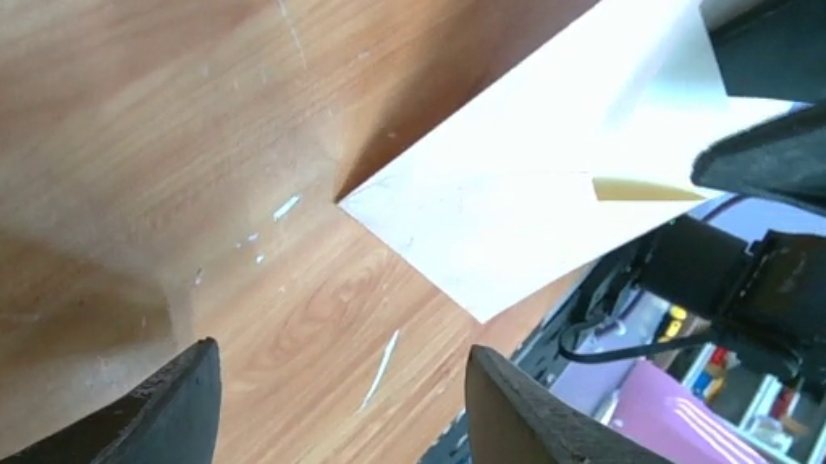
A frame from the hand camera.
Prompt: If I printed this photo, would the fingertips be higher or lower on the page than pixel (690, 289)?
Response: Lower

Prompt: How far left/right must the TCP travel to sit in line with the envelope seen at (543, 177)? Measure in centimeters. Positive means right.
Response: 6.3

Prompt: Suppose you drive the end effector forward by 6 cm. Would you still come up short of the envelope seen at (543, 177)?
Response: Yep

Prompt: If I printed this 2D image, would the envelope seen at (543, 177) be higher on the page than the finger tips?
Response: Yep

